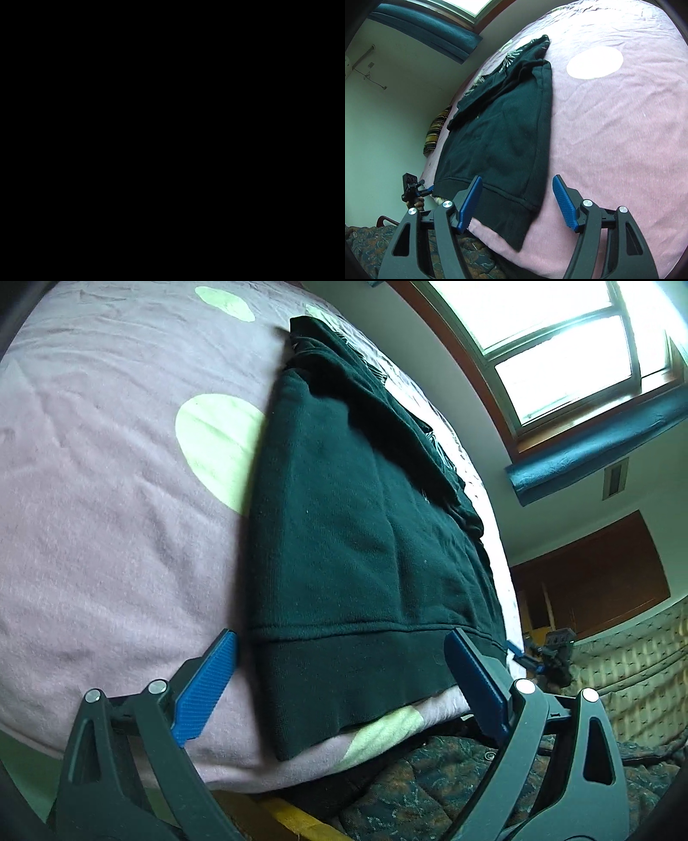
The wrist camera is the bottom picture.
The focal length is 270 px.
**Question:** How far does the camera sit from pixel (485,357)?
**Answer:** Close to 31.6 in.

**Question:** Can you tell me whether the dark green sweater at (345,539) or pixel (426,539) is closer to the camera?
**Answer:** The dark green sweater at (345,539) sits closer.

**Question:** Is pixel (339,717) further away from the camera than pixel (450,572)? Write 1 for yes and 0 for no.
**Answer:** 0

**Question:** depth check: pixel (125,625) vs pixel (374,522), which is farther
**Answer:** Pixel (374,522).

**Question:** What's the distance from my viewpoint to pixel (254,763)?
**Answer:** 3.7 in from the camera.

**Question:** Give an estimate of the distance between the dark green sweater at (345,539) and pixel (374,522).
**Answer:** Approximately 1.9 in.

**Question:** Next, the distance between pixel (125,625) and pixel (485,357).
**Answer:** 55.3 in or so.

